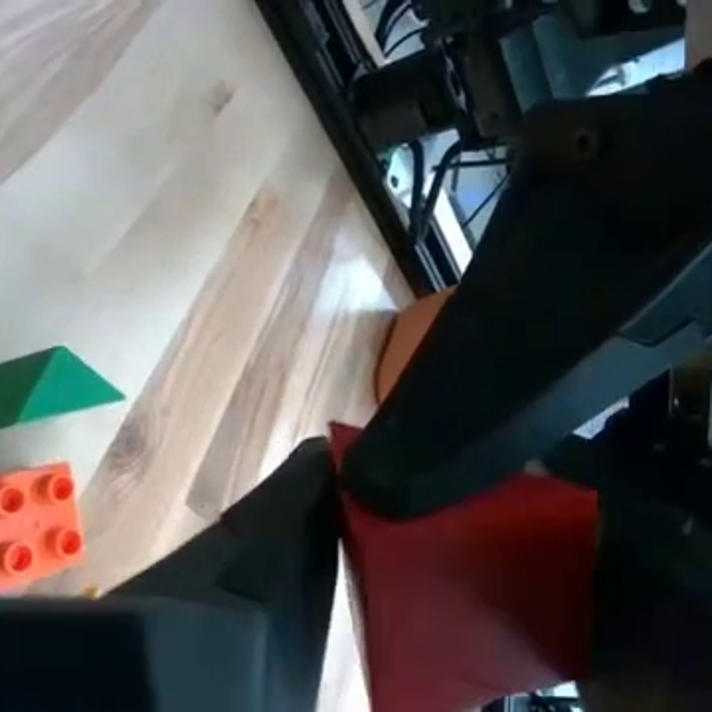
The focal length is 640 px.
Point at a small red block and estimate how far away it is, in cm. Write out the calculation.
Pixel: (471, 564)
Endpoints: (358, 606), (592, 583)
Apparent size = √((592 − 358)² + (606 − 583)²) = 235 px
Actual size ≈ 3.0 cm
Depth = focal length × actual size ÷ apparent size = 640 × 3.0 ÷ 235 = 8.2 cm
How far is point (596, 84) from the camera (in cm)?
39.0
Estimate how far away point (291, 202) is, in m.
0.389
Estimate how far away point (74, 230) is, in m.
0.239
